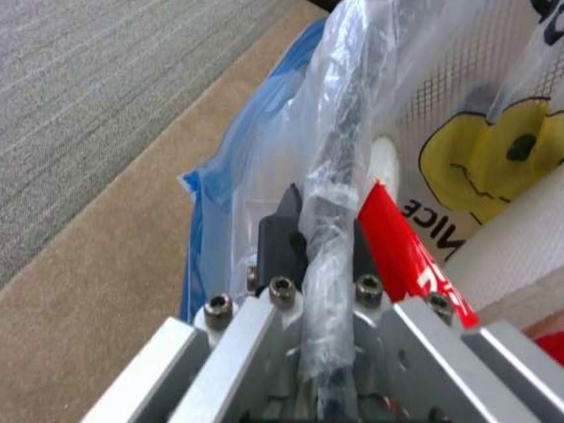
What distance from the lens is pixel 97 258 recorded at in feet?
1.53

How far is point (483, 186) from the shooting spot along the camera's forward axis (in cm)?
19.4

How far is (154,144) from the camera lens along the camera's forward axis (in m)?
0.60

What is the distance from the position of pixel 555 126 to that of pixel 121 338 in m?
0.46

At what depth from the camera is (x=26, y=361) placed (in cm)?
38.5

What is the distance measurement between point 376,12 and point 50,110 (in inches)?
26.34

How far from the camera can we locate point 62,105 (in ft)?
1.98

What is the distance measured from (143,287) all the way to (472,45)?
17.54 inches

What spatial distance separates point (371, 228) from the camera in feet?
0.47

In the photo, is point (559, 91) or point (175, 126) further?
point (175, 126)

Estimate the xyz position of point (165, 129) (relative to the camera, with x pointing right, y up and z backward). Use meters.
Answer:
(-0.229, 0.121, -0.625)

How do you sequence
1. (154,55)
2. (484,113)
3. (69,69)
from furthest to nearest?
(154,55) → (69,69) → (484,113)

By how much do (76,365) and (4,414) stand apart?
2.95 inches

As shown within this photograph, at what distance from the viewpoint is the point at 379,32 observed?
127 mm

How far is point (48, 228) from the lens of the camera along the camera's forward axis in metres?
0.48

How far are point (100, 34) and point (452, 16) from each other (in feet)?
2.67

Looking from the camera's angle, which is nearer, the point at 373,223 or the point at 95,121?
the point at 373,223

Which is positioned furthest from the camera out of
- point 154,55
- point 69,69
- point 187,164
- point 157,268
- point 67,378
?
point 154,55

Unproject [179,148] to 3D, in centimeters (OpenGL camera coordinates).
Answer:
(-19.4, 8.9, -60.7)

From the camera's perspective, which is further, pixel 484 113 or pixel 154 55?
pixel 154 55

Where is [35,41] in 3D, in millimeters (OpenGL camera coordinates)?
(-535, 277, -681)

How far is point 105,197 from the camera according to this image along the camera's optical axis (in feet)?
1.71

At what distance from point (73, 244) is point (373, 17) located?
0.50 m
